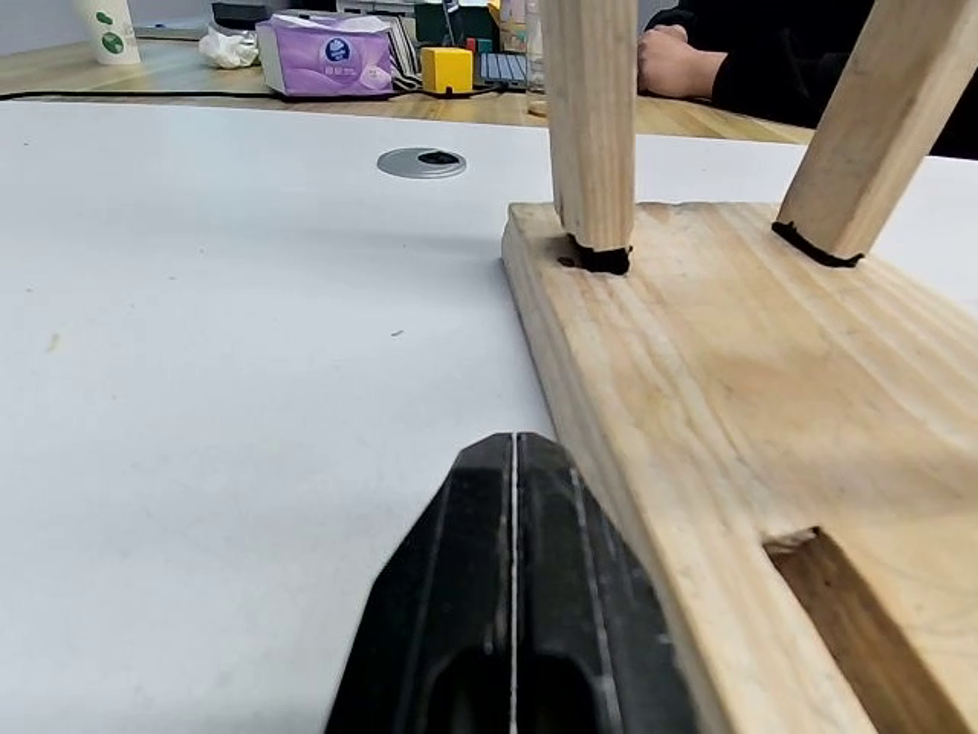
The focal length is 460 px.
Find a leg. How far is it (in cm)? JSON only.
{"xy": [914, 57], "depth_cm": 14.7}
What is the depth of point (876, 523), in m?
0.089
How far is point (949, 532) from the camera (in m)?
0.090
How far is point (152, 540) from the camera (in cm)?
11.3
